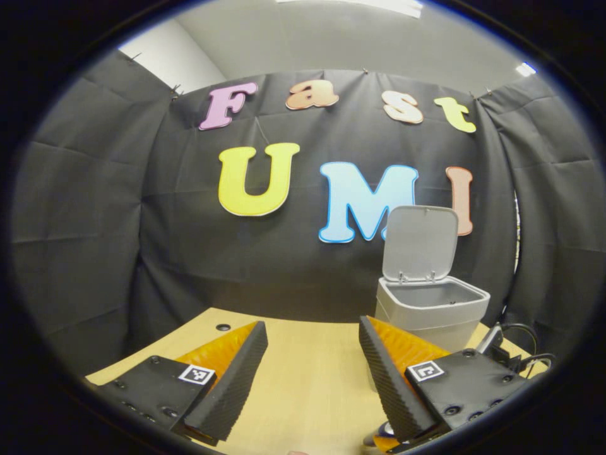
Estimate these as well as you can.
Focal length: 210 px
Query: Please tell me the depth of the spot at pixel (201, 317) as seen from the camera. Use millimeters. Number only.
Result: 687
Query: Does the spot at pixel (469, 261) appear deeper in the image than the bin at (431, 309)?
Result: Yes
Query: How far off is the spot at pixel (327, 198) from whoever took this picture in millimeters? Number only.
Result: 753
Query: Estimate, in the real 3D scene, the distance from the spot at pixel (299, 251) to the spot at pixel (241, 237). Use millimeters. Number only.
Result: 240
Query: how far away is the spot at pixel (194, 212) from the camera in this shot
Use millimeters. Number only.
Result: 797
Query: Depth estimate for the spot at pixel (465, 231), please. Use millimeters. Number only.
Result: 688
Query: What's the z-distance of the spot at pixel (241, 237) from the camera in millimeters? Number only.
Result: 778
